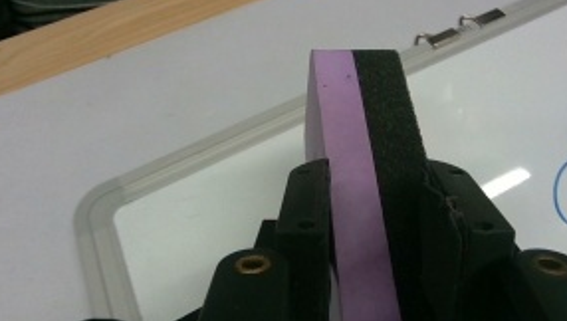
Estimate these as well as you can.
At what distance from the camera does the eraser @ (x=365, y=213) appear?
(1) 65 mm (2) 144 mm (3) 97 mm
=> (3)
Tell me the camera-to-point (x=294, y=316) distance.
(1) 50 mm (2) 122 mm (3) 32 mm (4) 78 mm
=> (4)
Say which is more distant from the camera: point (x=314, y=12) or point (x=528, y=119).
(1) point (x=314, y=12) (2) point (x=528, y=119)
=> (1)
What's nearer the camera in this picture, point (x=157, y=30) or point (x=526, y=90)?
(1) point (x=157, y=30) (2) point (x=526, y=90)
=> (2)
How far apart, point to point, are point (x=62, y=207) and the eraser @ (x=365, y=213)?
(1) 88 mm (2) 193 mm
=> (2)
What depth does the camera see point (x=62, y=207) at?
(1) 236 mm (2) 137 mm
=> (1)
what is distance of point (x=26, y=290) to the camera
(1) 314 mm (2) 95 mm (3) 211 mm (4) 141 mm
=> (3)
